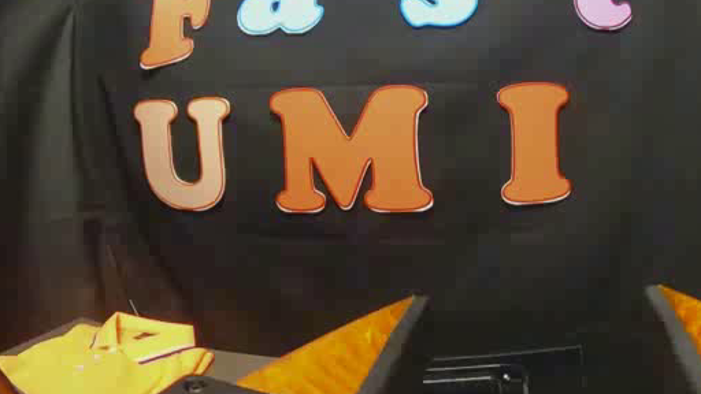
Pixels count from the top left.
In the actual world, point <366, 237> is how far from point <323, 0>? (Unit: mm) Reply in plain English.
The actual distance between point <366, 237> and point <323, 0> is close to 677 millimeters.
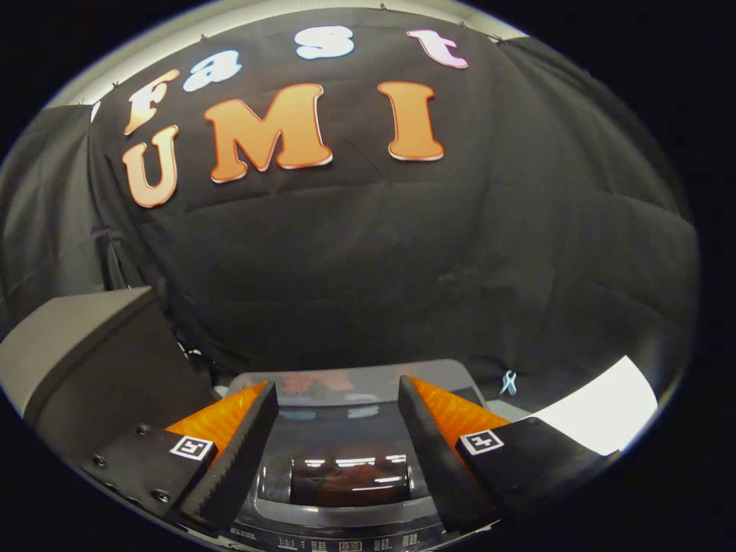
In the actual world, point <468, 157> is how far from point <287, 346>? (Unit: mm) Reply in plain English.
The actual distance between point <468, 157> and point <287, 346> is close to 991 millimeters.
